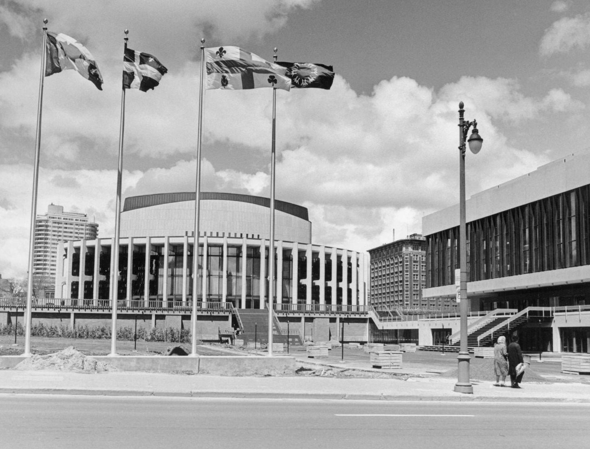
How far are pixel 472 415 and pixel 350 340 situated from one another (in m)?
61.3

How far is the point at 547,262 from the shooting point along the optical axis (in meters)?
63.0

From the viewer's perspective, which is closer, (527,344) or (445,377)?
(445,377)

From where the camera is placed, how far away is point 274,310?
74505mm

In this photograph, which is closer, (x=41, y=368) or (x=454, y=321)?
(x=41, y=368)

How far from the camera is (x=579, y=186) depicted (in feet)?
191

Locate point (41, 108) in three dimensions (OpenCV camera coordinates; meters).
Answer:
(-9.84, -4.50, 25.80)

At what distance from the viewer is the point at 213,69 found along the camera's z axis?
25.0 meters

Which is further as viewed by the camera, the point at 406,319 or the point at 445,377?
the point at 406,319

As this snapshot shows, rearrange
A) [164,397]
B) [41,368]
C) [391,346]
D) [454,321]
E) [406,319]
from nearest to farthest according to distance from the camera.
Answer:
[164,397], [41,368], [391,346], [454,321], [406,319]

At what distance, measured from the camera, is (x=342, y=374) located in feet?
89.4

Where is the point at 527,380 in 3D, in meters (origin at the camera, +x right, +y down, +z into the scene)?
(8.82, 5.92, 25.49)

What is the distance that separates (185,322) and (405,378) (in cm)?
4664

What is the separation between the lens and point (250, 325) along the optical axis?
68.7 meters

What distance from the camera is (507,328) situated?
58.8m

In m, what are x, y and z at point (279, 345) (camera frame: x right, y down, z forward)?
(-1.13, 8.61, 47.54)

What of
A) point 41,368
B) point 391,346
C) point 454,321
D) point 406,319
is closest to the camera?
point 41,368

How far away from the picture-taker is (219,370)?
2494cm

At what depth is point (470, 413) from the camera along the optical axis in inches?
621

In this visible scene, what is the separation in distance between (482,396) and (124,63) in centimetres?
1749

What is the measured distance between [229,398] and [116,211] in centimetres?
1061

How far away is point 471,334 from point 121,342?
1186 inches

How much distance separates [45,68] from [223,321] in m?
50.7
